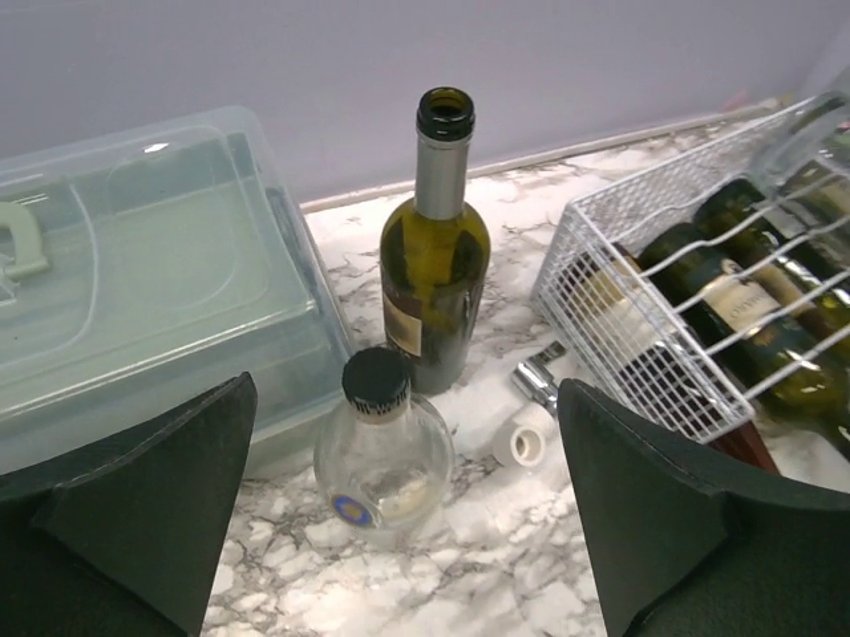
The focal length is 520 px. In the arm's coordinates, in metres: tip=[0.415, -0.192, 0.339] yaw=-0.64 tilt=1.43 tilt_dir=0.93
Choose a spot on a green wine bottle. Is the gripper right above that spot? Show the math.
Green wine bottle: pixel (810, 398)
Spot straight below the gripper: (399, 522)
Error right in the picture ~ 0.341 m
Error up in the picture ~ 0.113 m
Picture right, in the arm's axes = (cos(yaw), sin(yaw)) = (cos(-0.64), sin(-0.64)) = (0.802, -0.597)
Picture up, in the arm's axes = (-sin(yaw), cos(yaw)) = (0.597, 0.802)
Move = error right * picture right + error up * picture up = 0.341 * (0.802, -0.597) + 0.113 * (0.597, 0.802) = (0.341, -0.113) m
New position = tip + move = (0.415, -0.192) + (0.341, -0.113) = (0.756, -0.305) m
Distance to move = sqrt(0.341**2 + (-0.113)**2) = 0.359 m
Lined up (within 0.02 m)? 0.359 >= 0.02, so no
